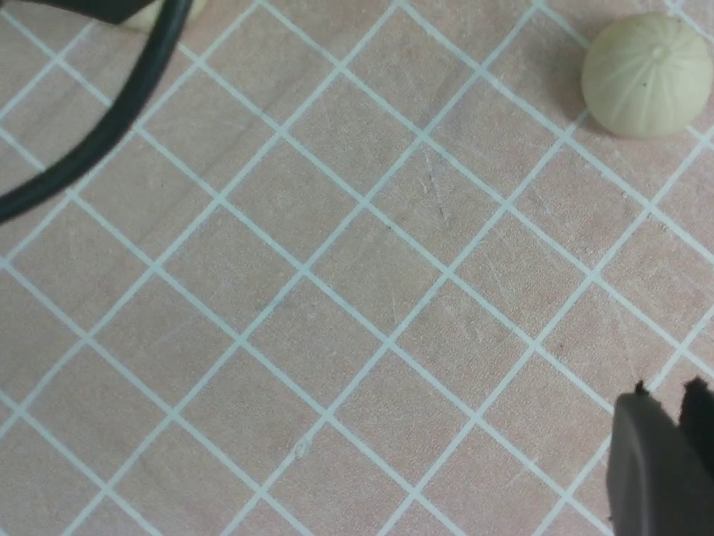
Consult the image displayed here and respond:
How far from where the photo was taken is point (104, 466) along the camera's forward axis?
0.29 meters

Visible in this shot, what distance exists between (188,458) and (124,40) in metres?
0.19

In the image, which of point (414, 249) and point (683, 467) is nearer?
point (683, 467)

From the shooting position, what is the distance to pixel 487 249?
294 millimetres

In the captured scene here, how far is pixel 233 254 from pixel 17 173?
10.2cm

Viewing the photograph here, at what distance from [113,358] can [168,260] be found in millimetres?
47

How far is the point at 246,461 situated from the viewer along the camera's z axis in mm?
283

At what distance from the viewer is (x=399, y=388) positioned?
0.937ft

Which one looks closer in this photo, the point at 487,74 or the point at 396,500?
the point at 396,500

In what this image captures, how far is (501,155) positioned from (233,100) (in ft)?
0.40

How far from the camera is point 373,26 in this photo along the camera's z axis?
0.31 m

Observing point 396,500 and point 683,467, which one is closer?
point 683,467

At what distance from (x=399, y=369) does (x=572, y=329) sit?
3.04 inches

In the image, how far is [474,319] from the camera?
289 mm

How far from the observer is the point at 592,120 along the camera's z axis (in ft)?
0.99

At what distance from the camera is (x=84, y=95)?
0.31 meters

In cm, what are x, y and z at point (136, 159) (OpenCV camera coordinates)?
(-9.7, -4.8, 30.8)

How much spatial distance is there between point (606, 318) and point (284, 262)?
14.2cm

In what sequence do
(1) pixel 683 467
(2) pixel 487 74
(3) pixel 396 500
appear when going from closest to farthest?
(1) pixel 683 467
(3) pixel 396 500
(2) pixel 487 74

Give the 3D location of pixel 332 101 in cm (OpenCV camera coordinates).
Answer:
(-1.1, -7.5, 30.8)

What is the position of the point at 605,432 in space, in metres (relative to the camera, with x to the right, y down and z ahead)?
(0.105, 0.069, 0.279)

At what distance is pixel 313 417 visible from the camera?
0.28m

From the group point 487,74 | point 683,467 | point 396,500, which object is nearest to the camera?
point 683,467
